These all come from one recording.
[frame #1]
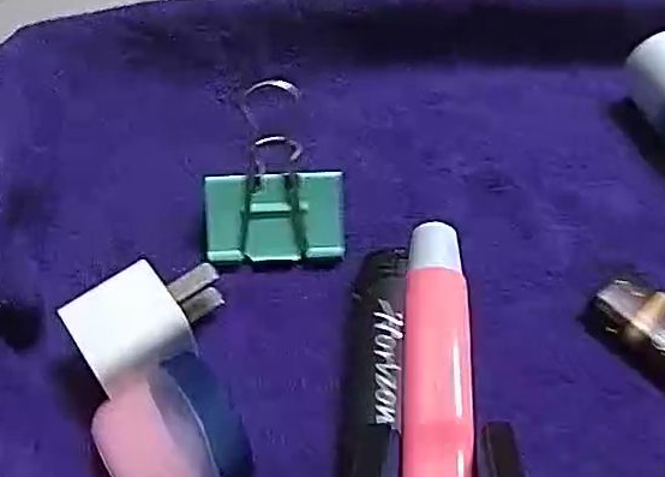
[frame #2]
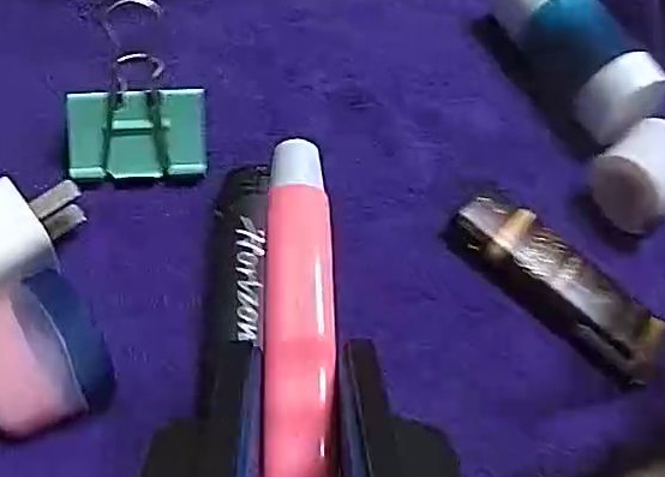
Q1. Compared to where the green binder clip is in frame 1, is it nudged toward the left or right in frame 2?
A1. left

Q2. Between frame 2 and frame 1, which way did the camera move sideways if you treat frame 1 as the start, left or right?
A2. right

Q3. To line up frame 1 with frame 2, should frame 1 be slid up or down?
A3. up

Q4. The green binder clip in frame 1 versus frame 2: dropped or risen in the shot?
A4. dropped

